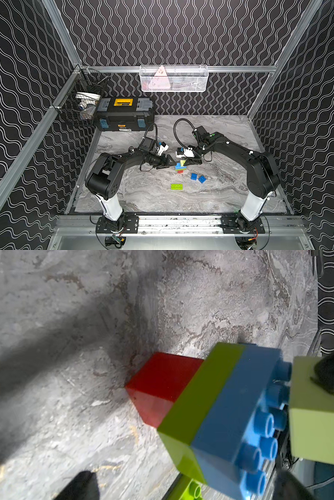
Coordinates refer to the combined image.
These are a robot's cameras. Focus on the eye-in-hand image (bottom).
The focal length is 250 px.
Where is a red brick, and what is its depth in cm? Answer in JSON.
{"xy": [163, 380], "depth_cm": 14.1}
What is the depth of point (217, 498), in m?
0.256
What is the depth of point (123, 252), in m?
0.137
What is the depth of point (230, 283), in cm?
24.2
